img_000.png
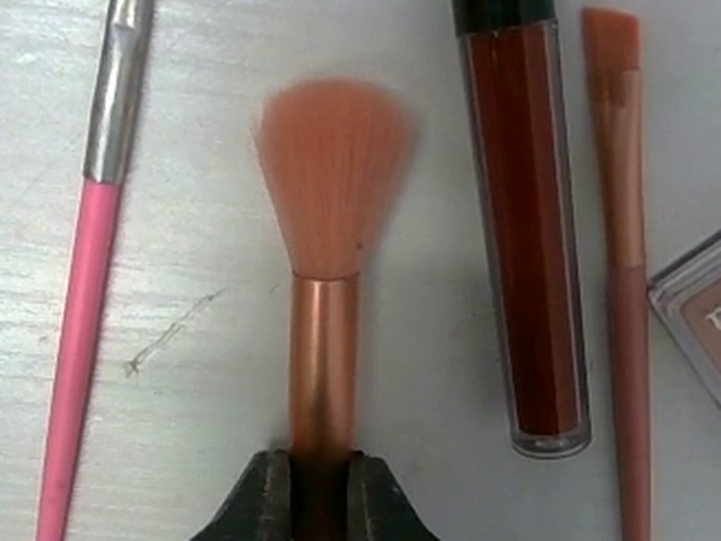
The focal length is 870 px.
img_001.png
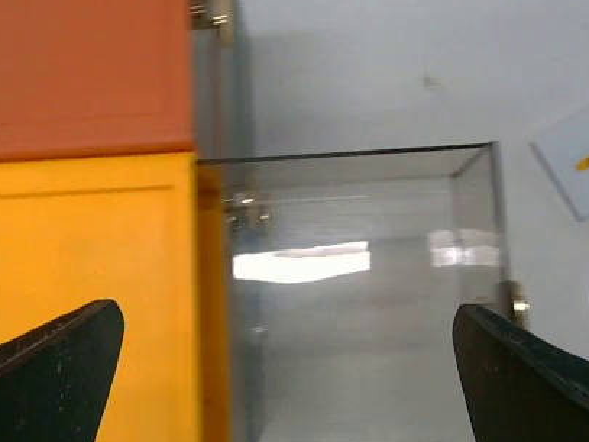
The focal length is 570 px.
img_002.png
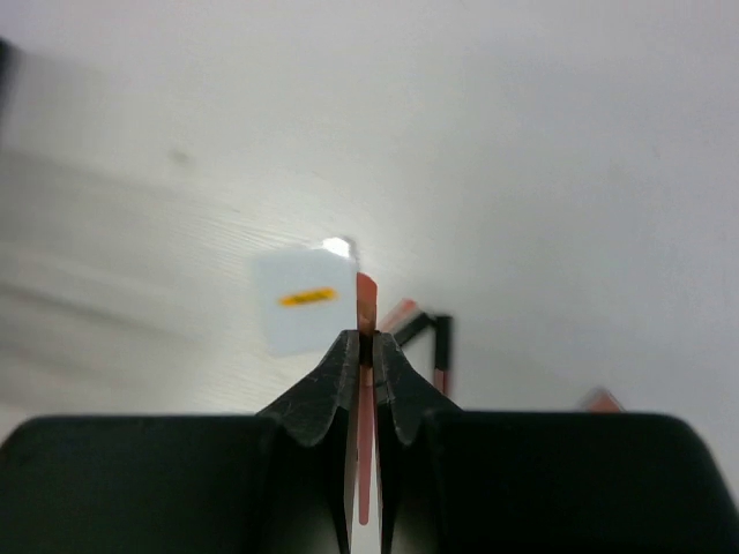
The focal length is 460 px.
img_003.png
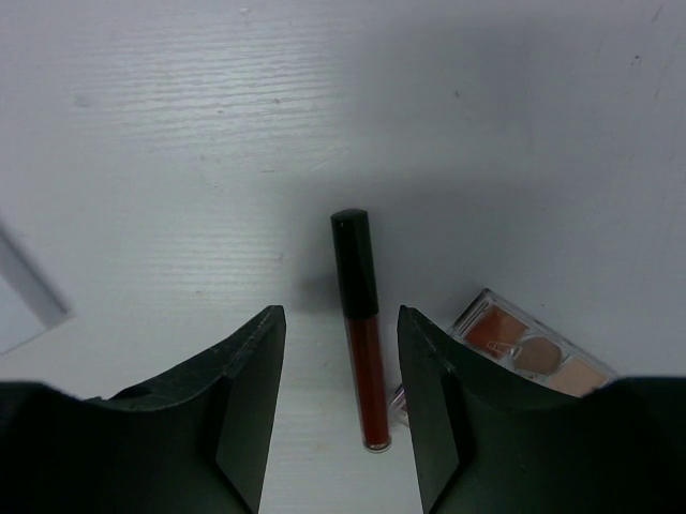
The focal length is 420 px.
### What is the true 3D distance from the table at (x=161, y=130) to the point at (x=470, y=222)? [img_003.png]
11.4 cm

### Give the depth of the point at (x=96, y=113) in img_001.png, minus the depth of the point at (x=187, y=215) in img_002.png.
-7.8 cm

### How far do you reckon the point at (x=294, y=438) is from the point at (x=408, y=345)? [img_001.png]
11.8 cm

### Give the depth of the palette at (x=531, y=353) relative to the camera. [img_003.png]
16.5 cm

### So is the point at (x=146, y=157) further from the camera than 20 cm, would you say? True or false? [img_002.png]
true

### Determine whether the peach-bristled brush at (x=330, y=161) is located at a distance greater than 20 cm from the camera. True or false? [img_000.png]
false

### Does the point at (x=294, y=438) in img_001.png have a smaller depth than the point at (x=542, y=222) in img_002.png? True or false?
false

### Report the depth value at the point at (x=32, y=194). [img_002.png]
33.3 cm

